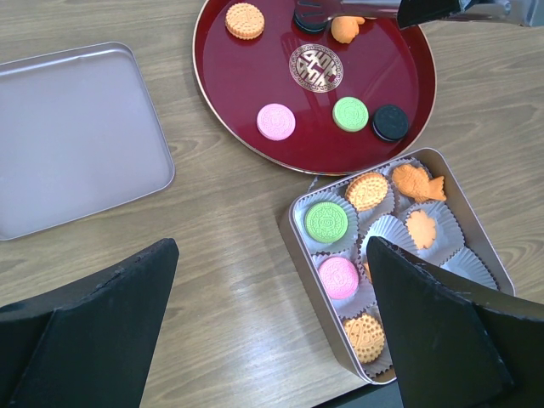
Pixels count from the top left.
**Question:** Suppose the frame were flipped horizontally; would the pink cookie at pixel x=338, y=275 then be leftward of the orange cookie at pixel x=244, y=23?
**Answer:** Yes.

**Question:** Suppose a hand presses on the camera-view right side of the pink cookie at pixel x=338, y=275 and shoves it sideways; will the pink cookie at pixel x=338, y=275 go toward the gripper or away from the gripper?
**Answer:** Toward the gripper.

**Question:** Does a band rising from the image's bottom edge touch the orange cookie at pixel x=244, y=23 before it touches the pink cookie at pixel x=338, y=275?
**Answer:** No.

